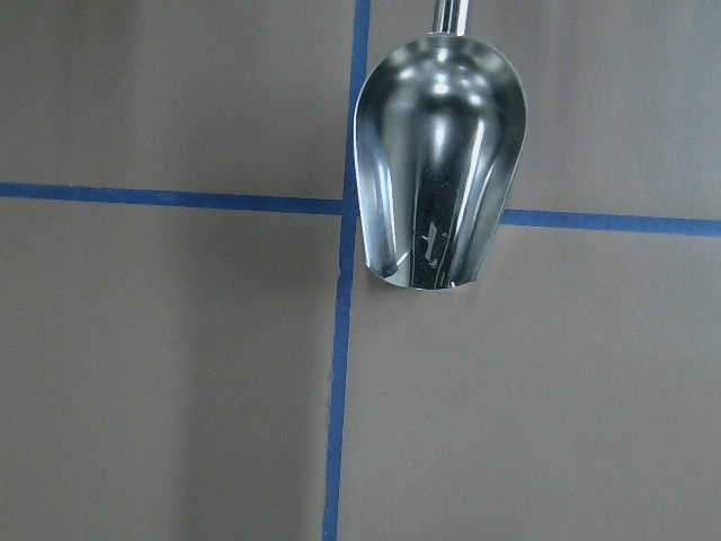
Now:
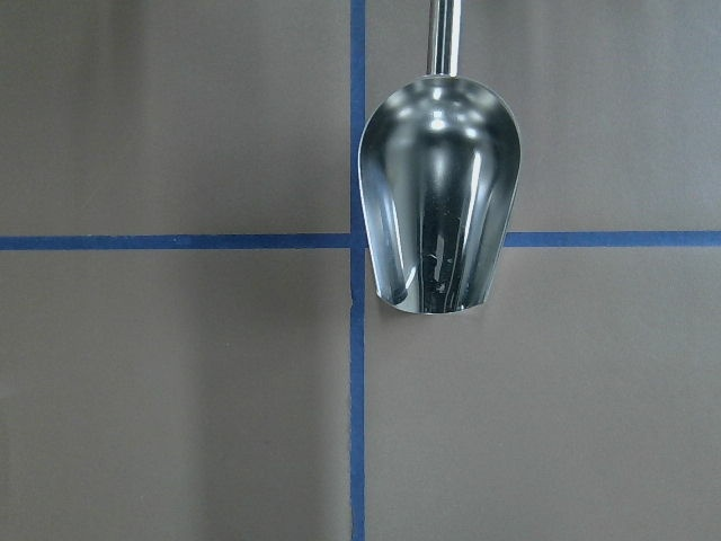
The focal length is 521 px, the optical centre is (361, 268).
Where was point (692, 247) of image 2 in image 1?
[698, 236]
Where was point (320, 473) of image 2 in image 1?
[296, 446]
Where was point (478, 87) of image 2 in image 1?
[486, 49]
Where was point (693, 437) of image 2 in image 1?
[683, 433]
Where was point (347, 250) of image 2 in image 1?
[338, 218]
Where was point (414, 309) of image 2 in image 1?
[403, 283]
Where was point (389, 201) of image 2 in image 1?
[384, 167]
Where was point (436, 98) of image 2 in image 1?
[441, 60]
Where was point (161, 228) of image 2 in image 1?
[146, 182]
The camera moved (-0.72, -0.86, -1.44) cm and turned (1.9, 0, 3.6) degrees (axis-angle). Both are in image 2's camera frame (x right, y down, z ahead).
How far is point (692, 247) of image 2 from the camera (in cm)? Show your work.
Same point in image 1: (698, 236)
Lens distortion: small
With the camera's turn undone = (698, 236) rotated by (-1.9, 0, -3.6) degrees = (695, 232)
Shift in y = 232 − 247 = -15 px
Pixels from centre = 232 − 268 = -36 px
Depth = (focal length × move down − pixels from centre × move ahead) ÷ shift = (521 × (-0.86) − (-36) × (-1.44)) ÷ (-15) = (-448.06 − 51.84) ÷ (-15) = -499.9 ÷ (-15) = 33.3 cm
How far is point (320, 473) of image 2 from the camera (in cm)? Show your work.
Same point in image 1: (296, 446)
Lens distortion: small
With the camera's turn undone = (296, 446) rotated by (-1.9, 0, -3.6) degrees = (307, 469)
Shift in x = 307 − 320 = -13 px
Pixels from centre = 307 − 361 = -54 px
Depth = (focal length × move right − pixels from centre × move ahead) ÷ shift = (521 × (-0.72) − (-54) × (-1.44)) ÷ (-13) = (-375.12 − 77.76) ÷ (-13) = -452.88 ÷ (-13) = 34.8 cm
